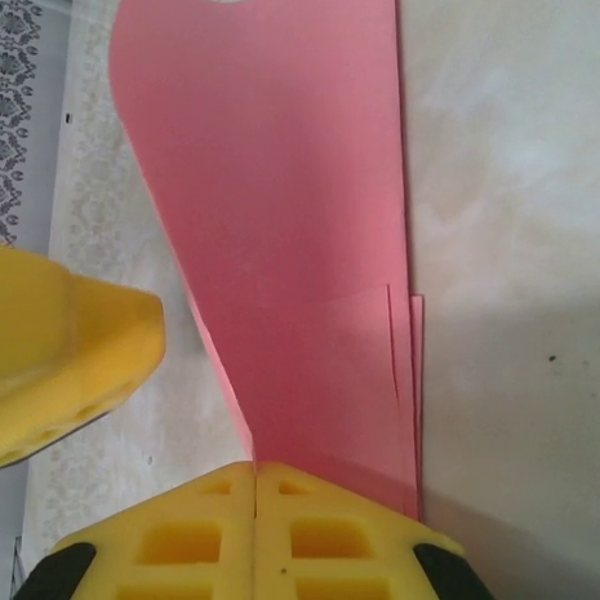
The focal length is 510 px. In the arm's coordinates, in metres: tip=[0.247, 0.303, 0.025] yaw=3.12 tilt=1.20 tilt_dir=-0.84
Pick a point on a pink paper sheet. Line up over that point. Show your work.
Pink paper sheet: pixel (257, 102)
Spot straight below the gripper: (339, 483)
Gap right in the image ~ -0.005 m
Gap up in the image ~ 0.088 m
Image right, in the arm's axes = (cos(yaw), sin(yaw)) = (cos(3.12), sin(3.12)) = (-1.000, 0.022)
Image up, in the arm's axes = (-sin(yaw), cos(yaw)) = (-0.022, -1.000)
Move = gap right * image right + gap up * image up = -0.005 * (-1.000, 0.022) + 0.088 * (-0.022, -1.000) = (0.003, -0.088) m
New position = tip + move = (0.247, 0.303) + (0.003, -0.088) = (0.250, 0.215) m
Length of the move = sqrt(0.003**2 + (-0.088)**2) = 0.088 m
Lined up to begin with (within 0.02 m)? 0.088 >= 0.02, so no
